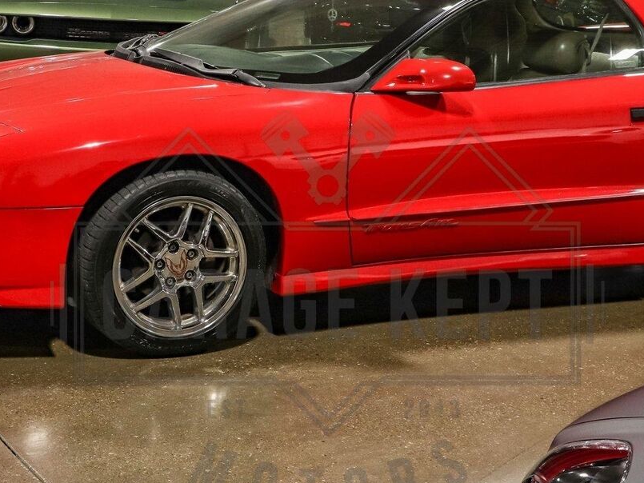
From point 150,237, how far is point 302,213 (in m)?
0.51

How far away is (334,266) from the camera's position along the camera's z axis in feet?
13.8

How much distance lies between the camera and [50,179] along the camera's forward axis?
375 centimetres

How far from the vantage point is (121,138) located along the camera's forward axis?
381 cm

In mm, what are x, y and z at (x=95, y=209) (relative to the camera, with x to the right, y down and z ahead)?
(-719, -103, 3888)

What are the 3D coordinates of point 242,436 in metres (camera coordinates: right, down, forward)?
(-0.23, 0.55, 3.51)

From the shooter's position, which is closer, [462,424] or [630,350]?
[462,424]

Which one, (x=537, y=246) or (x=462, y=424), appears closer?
(x=462, y=424)

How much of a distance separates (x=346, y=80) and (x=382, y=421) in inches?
48.4

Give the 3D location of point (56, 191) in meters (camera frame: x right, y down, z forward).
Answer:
(-0.82, -0.15, 3.76)

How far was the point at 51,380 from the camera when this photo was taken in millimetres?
3844

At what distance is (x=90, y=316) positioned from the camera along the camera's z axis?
153 inches

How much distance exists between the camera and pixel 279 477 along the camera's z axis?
3.26m

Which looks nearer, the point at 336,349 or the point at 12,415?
the point at 12,415

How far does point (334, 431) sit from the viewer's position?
3562 millimetres

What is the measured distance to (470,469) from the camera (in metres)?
3.35

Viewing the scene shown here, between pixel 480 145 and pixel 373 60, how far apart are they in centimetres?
48

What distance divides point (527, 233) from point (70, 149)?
1.69 metres

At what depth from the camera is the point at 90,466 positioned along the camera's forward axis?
3.28 meters

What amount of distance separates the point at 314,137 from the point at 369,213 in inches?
12.8

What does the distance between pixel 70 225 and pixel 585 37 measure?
6.84 ft
